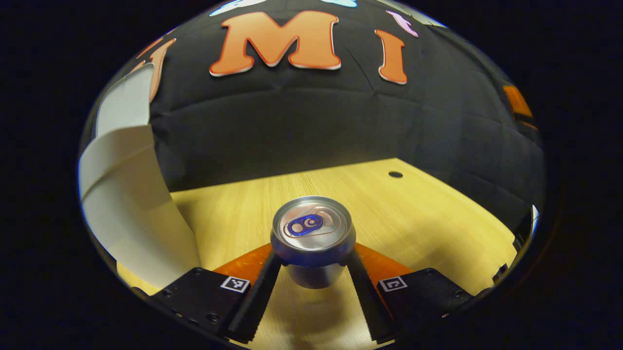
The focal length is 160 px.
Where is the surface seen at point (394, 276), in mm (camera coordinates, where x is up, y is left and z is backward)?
(-73, -54, -69)

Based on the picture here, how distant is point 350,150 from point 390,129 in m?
0.210

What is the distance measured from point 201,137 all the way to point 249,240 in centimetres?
34.8

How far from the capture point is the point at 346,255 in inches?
3.99

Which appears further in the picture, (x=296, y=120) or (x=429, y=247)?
(x=296, y=120)

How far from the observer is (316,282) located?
114 mm

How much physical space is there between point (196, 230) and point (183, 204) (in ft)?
0.534

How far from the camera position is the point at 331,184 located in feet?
1.505

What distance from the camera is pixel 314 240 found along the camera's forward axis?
0.096 m

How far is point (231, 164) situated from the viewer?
17.45 inches

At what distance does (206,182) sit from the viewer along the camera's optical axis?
17.46 inches

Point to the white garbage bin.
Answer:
(131, 209)

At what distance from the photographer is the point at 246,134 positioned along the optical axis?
0.408m

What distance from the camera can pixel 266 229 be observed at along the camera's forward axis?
300 millimetres

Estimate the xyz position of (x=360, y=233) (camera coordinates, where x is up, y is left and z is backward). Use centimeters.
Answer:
(-12.8, -9.9, -27.8)

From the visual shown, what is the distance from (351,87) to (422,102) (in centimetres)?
41.7

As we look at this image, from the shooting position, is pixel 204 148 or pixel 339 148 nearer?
pixel 204 148

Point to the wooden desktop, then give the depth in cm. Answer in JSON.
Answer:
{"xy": [428, 213], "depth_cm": 29.4}

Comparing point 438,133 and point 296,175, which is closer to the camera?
point 296,175

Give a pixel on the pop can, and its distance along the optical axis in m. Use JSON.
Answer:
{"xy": [312, 238], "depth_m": 0.097}
